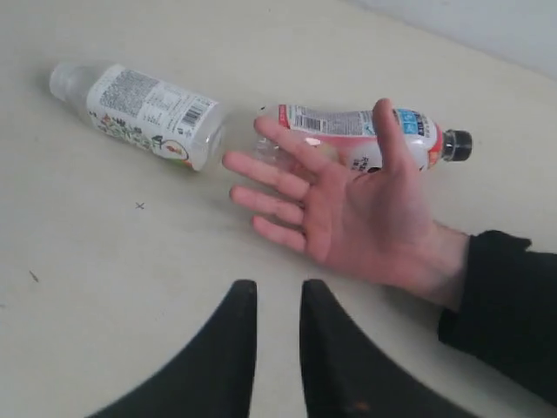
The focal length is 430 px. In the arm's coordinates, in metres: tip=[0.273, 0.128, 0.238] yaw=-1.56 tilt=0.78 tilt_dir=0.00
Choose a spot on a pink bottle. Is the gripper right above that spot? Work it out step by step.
Pink bottle: at (331, 120)
Going straight down, the gripper lands at: (264, 359)
Error right in the picture ≈ 0.057 m
Error up in the picture ≈ 0.206 m
Picture right, in the arm's axes = (cos(yaw), sin(yaw)) = (cos(-1.56), sin(-1.56)) = (0.011, -1.000)
Picture up, in the arm's axes = (-sin(yaw), cos(yaw)) = (1.000, 0.011)
Move = error right × picture right + error up × picture up = 0.057 × (0.011, -1.000) + 0.206 × (1.000, 0.011) = (0.207, -0.055) m
New position = tip + move = (0.273, 0.128) + (0.207, -0.055) = (0.480, 0.073) m
Length of the move = √(0.207² + (-0.055)²) = 0.214 m
Lined up (within 0.02 m)? 0.214 ≥ 0.02, so no
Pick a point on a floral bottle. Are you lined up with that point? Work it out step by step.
Floral bottle: at (152, 113)
Going straight down, the gripper lands at: (264, 359)
Error right in the picture ≈ -0.107 m
Error up in the picture ≈ 0.205 m
Picture right, in the arm's axes = (cos(yaw), sin(yaw)) = (cos(-1.56), sin(-1.56)) = (0.011, -1.000)
Picture up, in the arm's axes = (-sin(yaw), cos(yaw)) = (1.000, 0.011)
Move = error right × picture right + error up × picture up = -0.107 × (0.011, -1.000) + 0.205 × (1.000, 0.011) = (0.204, 0.109) m
New position = tip + move = (0.273, 0.128) + (0.204, 0.109) = (0.477, 0.237) m
Length of the move = √(0.204² + 0.109²) = 0.231 m
Lined up (within 0.02 m)? 0.231 ≥ 0.02, so no
